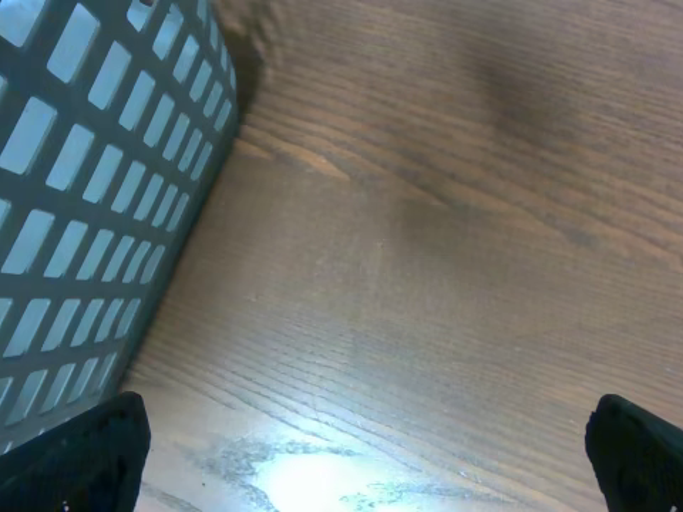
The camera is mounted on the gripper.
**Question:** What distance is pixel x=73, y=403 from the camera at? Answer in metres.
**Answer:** 0.267

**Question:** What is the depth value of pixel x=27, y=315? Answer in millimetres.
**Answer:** 198

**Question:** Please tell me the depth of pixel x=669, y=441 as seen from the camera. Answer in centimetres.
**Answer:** 7.0

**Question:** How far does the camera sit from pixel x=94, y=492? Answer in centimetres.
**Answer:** 8.5

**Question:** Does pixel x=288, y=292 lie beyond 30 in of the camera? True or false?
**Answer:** False.

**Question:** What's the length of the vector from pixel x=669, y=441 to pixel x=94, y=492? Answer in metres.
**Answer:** 0.098

